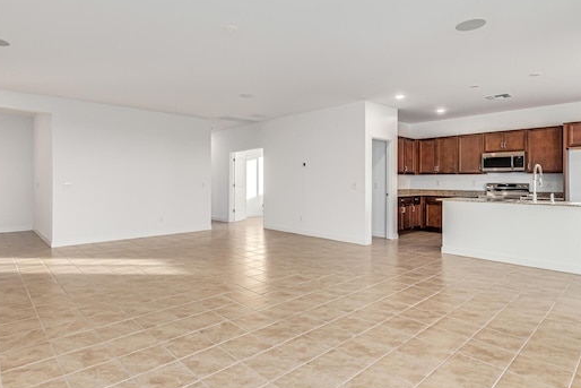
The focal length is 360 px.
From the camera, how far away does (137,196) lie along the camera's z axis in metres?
7.44

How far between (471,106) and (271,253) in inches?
199

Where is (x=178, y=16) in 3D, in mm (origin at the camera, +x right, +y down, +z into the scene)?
(-1017, -1600, 3164)

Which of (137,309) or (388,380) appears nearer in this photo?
(388,380)

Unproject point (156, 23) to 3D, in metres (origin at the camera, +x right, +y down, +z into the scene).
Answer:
(-1.27, -1.61, 3.30)

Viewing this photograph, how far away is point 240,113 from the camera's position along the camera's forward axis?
311 inches

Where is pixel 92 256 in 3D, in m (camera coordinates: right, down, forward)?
(-3.16, 0.98, 5.65)

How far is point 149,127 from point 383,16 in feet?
19.2

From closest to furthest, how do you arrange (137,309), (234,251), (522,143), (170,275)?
(137,309) < (170,275) < (234,251) < (522,143)

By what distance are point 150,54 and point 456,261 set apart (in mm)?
5121

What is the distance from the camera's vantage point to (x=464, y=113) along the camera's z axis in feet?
27.0

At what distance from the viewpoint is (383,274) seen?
4822 millimetres

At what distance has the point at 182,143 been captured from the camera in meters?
8.18

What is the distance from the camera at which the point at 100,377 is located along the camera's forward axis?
226 cm

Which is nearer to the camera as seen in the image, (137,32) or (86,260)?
(137,32)

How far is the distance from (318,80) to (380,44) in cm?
156

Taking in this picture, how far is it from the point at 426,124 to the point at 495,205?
14.2 feet

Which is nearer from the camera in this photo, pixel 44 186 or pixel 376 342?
pixel 376 342

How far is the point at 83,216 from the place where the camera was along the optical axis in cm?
671

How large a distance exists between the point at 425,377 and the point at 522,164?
22.0ft

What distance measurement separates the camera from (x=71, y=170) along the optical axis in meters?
6.55

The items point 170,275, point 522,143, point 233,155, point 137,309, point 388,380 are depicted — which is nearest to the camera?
point 388,380

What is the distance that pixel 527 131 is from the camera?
24.5 feet
